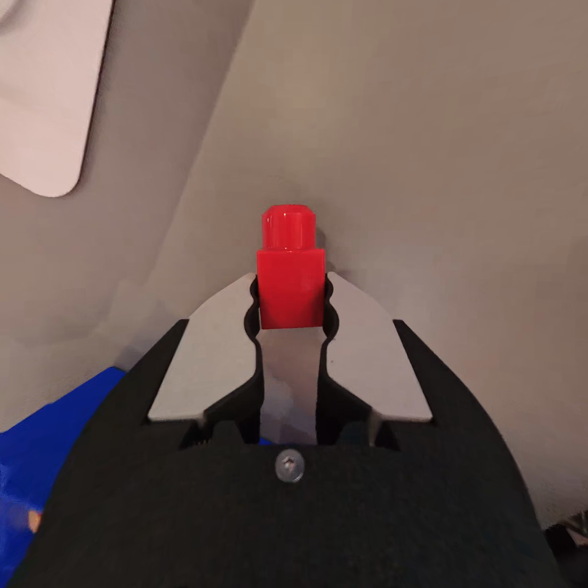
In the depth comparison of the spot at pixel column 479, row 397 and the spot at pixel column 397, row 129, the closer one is the spot at pixel column 397, row 129.
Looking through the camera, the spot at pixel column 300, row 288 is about 11.6 cm away.
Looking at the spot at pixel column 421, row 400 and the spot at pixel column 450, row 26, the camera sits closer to the spot at pixel column 421, row 400.
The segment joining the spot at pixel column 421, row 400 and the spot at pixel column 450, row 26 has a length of 17.2 cm.
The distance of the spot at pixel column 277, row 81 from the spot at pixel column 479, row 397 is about 25.5 cm.
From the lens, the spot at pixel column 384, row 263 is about 16.4 cm away.
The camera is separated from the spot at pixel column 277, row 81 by 13.6 cm.
